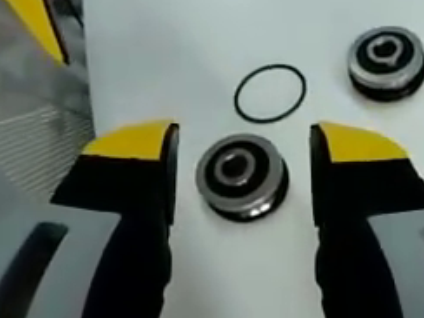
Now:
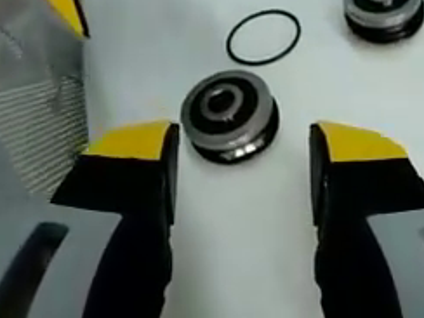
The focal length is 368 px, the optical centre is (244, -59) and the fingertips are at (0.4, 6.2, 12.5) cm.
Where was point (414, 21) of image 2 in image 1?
[417, 79]
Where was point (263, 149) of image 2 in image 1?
[276, 207]
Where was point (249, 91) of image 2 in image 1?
[260, 156]
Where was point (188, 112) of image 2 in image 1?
[203, 174]
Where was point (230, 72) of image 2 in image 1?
[241, 135]
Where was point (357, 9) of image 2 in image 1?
[361, 70]
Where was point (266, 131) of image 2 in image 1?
[278, 191]
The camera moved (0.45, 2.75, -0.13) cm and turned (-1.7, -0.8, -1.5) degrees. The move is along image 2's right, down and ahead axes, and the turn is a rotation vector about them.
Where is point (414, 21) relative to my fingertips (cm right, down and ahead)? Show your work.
In image 1: (417, 79)
Lens distortion: too large to triangulate
Depth ≈ 16.4 cm
Right of the camera ≈ 8.3 cm
Down from the camera ≈ 3.9 cm
From the fingertips = (right, down, depth) - fingertips = (8.3, 3.9, 16.4) - (0.4, 6.2, 12.5) = (7.9, -2.3, 3.9) cm
Between the fingers? no
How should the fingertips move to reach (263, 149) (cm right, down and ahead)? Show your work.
In image 1: (276, 207)
Lens distortion: too large to triangulate
Depth ≈ 14.1 cm
Right of the camera ≈ 0.8 cm
Down from the camera ≈ 9.0 cm
From the fingertips = (right, down, depth) - fingertips = (0.8, 9.0, 14.1) - (0.4, 6.2, 12.5) = (0.4, 2.8, 1.6) cm
Between the fingers? no
